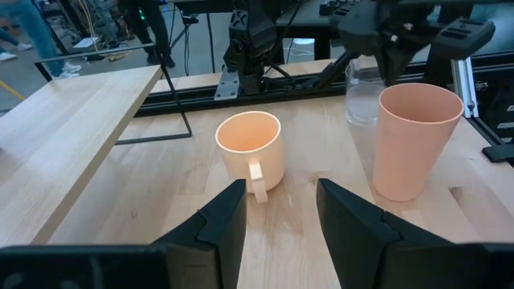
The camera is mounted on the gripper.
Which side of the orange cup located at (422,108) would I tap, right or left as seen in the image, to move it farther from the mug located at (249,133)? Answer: Left.
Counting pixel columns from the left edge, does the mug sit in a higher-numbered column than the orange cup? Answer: No.
